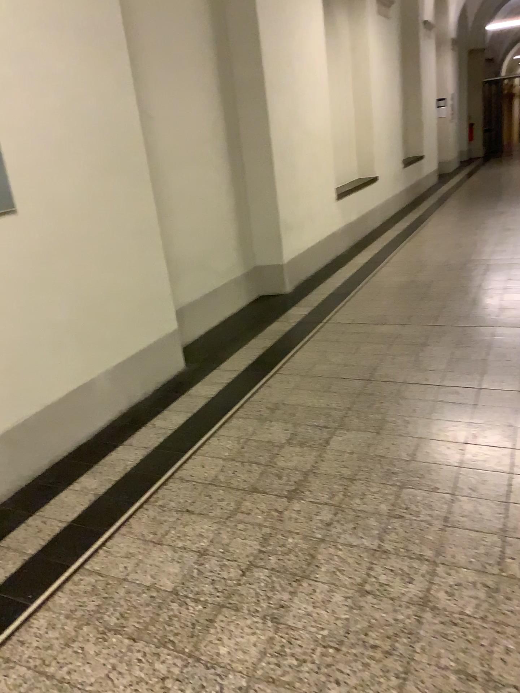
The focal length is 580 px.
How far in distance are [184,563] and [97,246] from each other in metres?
1.81

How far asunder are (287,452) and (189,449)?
1.62ft

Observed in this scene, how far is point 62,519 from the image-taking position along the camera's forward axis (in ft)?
7.91

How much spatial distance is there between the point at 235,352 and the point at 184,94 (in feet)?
6.47

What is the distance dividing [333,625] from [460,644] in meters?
0.36

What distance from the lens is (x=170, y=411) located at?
3.31 m

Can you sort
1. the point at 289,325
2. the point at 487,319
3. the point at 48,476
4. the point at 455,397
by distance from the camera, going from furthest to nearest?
the point at 289,325 > the point at 487,319 > the point at 455,397 > the point at 48,476

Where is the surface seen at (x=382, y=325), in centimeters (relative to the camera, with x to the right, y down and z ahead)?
(91, -10, 427)

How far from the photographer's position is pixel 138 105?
377 centimetres

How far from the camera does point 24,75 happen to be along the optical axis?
8.71 feet

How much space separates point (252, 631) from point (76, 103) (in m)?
2.59

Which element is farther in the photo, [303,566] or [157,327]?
[157,327]

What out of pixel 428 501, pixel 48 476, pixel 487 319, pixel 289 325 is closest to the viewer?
pixel 428 501

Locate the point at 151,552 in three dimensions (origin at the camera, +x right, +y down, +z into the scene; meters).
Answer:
(-0.40, 0.80, 2.15)

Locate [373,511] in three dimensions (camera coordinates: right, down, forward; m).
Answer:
(0.45, 0.67, 2.23)

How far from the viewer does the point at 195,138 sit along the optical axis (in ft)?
14.7

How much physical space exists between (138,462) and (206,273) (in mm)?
2280

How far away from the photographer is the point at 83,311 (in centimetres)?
309

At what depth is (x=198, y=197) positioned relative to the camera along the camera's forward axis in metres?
4.58

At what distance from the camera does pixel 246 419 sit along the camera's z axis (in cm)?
310

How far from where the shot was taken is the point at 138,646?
1.75 metres

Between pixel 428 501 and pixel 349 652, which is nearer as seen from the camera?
pixel 349 652

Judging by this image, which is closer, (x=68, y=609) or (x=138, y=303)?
(x=68, y=609)
